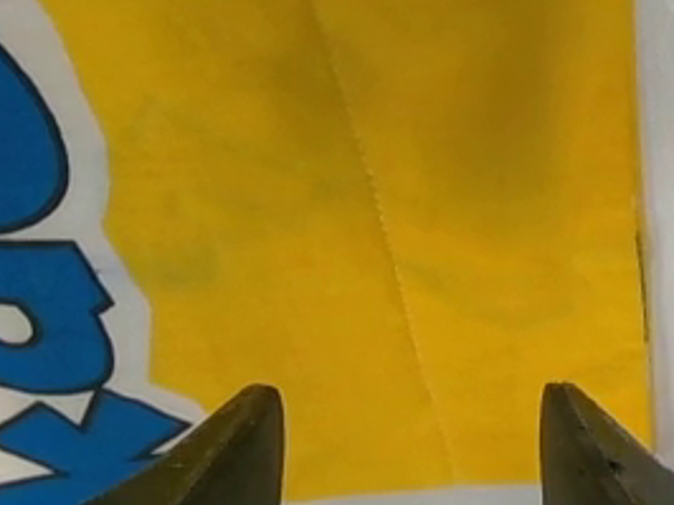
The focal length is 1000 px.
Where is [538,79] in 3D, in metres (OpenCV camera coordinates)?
(0.032, -0.027, 0.155)

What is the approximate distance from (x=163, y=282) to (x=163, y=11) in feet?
0.196

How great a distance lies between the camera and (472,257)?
18.2 cm

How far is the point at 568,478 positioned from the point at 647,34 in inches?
2.74

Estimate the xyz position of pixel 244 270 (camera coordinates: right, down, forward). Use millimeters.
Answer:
(-17, 3, 191)

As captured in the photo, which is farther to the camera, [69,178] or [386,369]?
[386,369]

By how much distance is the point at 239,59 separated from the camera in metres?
0.160

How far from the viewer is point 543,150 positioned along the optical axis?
0.538 ft

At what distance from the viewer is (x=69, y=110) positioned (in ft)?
0.561

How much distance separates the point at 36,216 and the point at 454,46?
0.281 feet

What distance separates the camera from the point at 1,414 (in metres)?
0.234

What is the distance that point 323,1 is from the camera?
151 millimetres

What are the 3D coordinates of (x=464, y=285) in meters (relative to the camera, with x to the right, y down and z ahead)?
(0.025, 0.006, 0.187)

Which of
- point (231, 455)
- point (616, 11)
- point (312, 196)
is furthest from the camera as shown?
point (312, 196)

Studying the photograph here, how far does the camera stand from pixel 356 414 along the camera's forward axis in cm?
21.8

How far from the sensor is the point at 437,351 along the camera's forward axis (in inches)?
7.91

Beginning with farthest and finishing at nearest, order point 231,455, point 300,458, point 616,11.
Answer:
point 300,458 > point 616,11 > point 231,455

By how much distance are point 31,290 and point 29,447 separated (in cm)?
5.6

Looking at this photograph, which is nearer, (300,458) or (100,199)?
(100,199)

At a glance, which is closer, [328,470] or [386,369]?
[386,369]

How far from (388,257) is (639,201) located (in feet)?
0.153

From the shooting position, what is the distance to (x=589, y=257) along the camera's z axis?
7.04 inches
